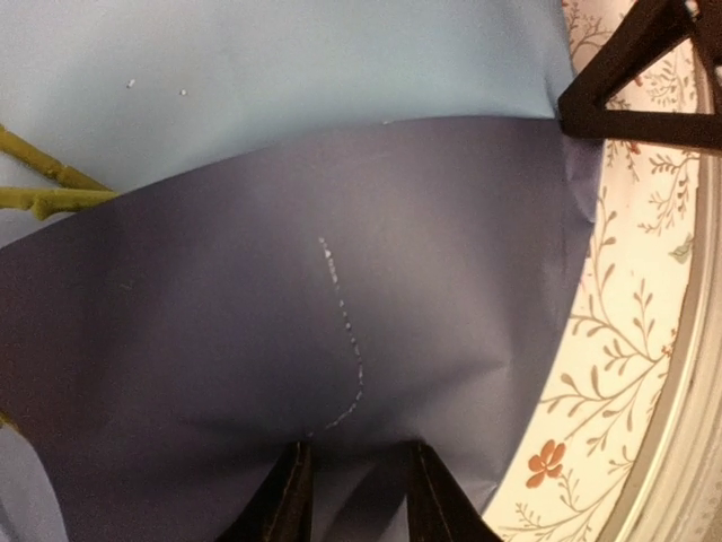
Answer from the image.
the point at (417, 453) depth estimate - 88 millimetres
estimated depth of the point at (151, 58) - 92 millimetres
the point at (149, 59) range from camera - 92 millimetres
